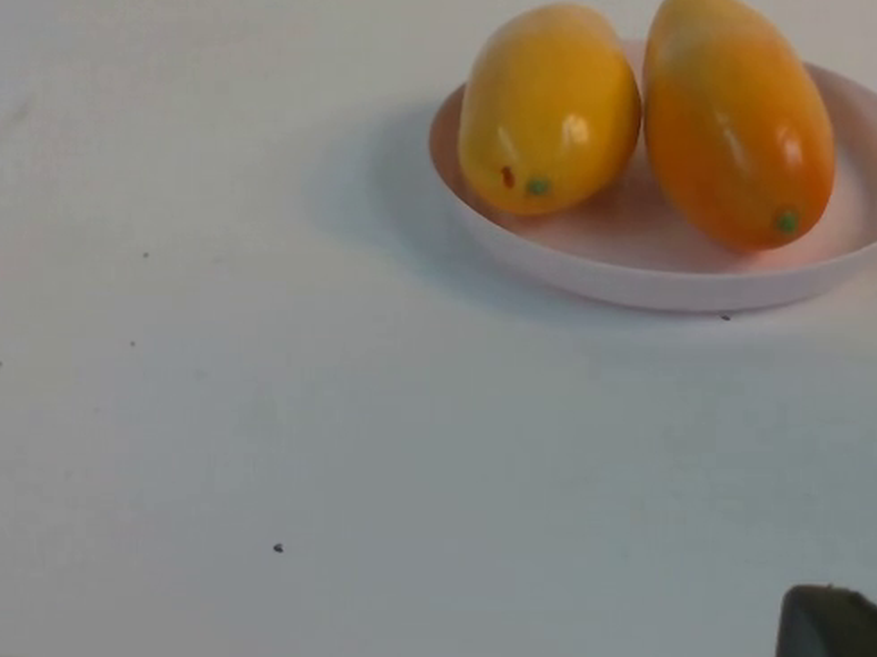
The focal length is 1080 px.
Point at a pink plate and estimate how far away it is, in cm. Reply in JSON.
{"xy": [620, 249], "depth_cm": 38.4}
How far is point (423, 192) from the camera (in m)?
0.42
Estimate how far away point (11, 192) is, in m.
0.42
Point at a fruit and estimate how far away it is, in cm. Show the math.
Pixel: (552, 102)
Opposite edges: (462, 109), (639, 109)
Apparent size = 639 - 462 = 177 px
Real size ≈ 6.2 cm
Depth = focal length × real size / apparent size = 1080 × 6.2 / 177 = 37.8 cm
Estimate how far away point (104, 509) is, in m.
0.30
